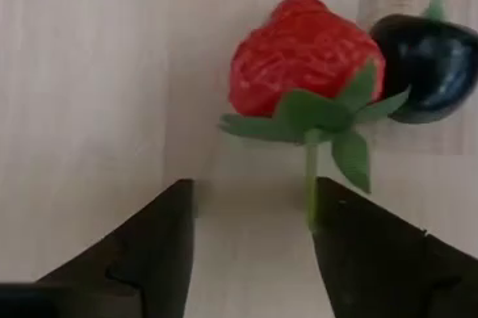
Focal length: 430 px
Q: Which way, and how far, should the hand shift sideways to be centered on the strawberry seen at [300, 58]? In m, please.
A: 0.009 metres right
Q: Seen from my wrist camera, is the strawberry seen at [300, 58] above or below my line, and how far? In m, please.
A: 0.038 metres up
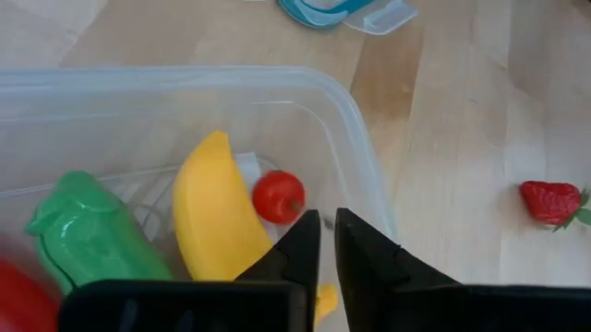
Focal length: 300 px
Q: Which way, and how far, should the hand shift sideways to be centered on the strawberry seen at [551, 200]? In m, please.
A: 0.172 metres right
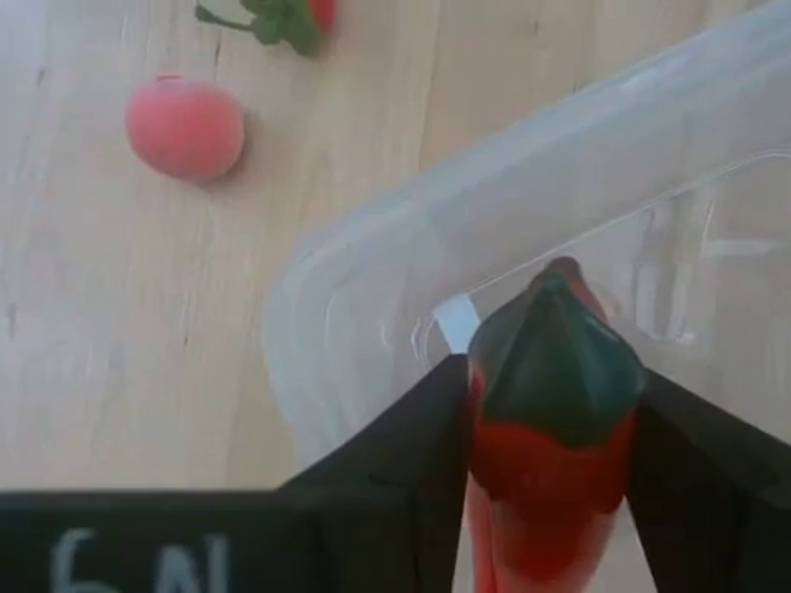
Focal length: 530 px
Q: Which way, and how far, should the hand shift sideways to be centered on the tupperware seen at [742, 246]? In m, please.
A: 0.068 metres right
